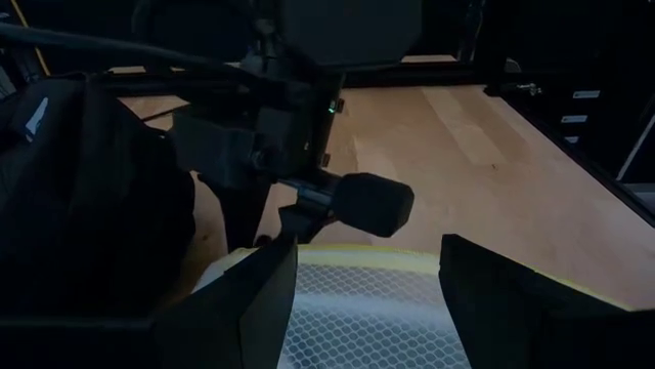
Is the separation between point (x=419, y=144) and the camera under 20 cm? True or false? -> False.
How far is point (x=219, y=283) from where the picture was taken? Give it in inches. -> Around 2.8 in.
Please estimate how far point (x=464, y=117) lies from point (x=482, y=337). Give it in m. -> Around 0.450 m.
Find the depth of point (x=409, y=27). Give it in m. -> Around 0.149 m.
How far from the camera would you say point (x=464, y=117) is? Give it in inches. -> Around 18.7 in.
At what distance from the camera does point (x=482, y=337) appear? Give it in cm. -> Around 7.7 cm.
